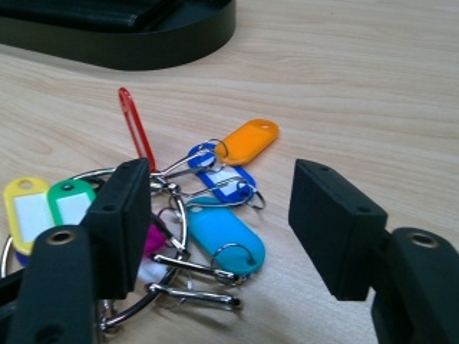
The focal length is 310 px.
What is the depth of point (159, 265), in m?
0.130
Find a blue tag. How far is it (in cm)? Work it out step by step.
Pixel: (227, 240)
Edges: (193, 207), (256, 270)
Apparent size = √((256 - 193)² + (270 - 207)²) = 89 px
True size ≈ 4.1 cm
Depth = focal length · true size / apparent size = 310 · 4.1 / 89 = 14.3 cm
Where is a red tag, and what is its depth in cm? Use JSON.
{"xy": [128, 105], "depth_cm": 15.8}
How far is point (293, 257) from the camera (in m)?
0.136
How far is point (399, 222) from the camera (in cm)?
14.3
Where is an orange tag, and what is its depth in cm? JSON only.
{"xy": [245, 142], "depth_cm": 17.7}
